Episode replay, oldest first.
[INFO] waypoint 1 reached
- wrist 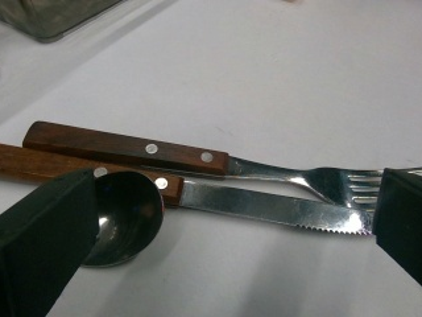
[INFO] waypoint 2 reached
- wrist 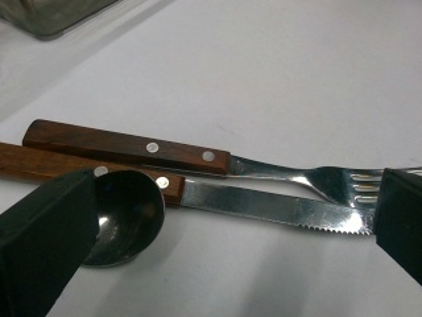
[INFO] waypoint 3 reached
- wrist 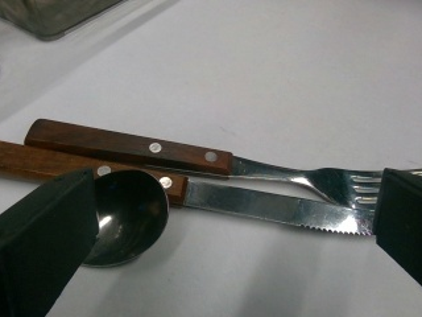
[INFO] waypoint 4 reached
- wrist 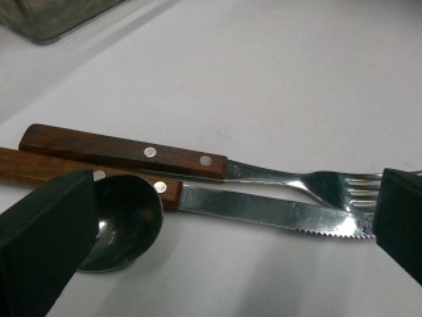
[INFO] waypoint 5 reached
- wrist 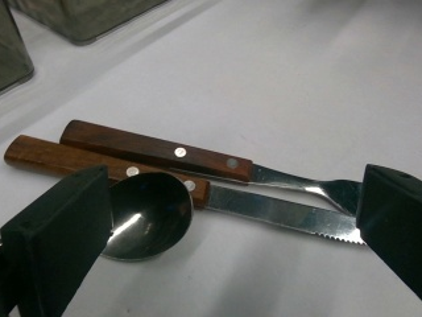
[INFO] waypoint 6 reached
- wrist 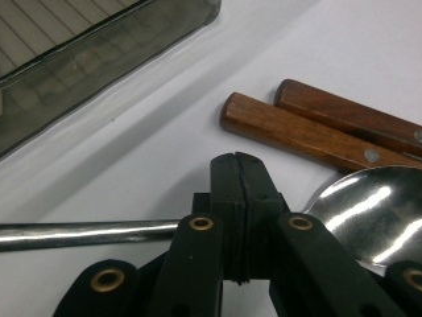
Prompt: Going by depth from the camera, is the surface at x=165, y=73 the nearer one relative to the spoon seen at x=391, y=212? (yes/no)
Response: no

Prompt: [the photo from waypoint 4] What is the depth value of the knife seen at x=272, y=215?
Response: about 13.0 cm

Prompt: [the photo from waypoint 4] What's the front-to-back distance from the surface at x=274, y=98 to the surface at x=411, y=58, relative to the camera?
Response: about 5.2 cm

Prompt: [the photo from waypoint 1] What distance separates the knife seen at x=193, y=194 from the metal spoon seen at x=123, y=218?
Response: about 3.2 cm

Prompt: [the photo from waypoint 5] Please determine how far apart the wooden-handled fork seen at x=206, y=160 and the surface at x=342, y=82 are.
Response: about 13.5 cm

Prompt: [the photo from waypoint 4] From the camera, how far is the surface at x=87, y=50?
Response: about 19.0 cm

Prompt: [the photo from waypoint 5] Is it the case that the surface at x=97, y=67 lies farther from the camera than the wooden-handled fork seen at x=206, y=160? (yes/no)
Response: yes

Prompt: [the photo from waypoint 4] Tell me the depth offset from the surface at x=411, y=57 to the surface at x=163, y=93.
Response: about -6.2 cm

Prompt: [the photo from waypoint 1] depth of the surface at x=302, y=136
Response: about 16.5 cm

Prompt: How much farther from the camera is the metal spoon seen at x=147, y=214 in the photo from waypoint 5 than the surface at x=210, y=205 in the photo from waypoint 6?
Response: 4.6 cm

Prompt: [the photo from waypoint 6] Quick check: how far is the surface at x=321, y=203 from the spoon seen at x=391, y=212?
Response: about 2.5 cm

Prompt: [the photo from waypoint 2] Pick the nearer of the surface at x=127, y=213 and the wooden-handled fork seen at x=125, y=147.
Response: the surface at x=127, y=213

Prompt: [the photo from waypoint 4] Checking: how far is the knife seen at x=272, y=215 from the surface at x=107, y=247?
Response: about 7.1 cm

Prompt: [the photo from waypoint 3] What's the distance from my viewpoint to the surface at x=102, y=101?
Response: about 16.2 cm

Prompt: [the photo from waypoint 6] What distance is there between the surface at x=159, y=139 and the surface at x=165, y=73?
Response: about 3.6 cm

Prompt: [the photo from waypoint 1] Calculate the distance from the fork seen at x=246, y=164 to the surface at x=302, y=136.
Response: about 4.4 cm

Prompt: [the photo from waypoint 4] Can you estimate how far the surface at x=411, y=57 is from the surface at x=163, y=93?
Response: about 21.0 cm

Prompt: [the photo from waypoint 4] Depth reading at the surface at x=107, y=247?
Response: about 11.0 cm

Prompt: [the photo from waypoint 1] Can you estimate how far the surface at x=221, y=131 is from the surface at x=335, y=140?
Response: about 6.7 cm

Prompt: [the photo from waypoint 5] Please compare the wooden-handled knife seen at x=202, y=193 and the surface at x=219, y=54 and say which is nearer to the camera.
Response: the wooden-handled knife seen at x=202, y=193

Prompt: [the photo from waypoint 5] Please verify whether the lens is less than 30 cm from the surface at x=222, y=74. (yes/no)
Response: yes

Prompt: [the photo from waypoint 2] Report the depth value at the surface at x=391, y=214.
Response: about 7.0 cm

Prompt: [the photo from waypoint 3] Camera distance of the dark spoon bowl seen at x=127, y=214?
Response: about 11.3 cm

